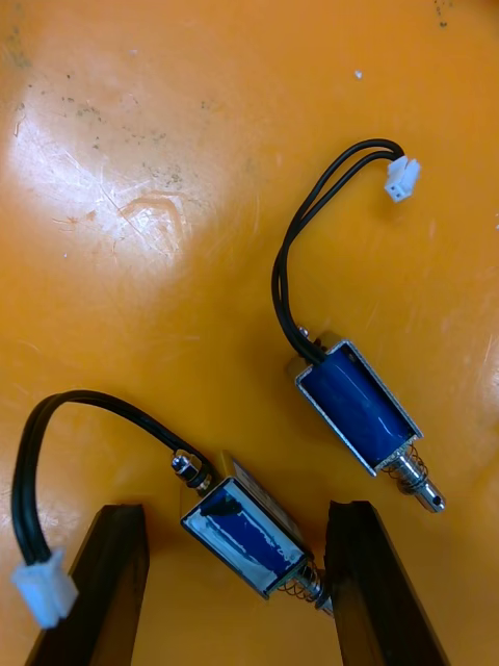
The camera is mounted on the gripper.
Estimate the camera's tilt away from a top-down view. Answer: ~9 degrees
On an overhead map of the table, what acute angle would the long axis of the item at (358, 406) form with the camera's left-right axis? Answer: ~52 degrees
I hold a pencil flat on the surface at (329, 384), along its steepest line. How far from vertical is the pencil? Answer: ~82 degrees
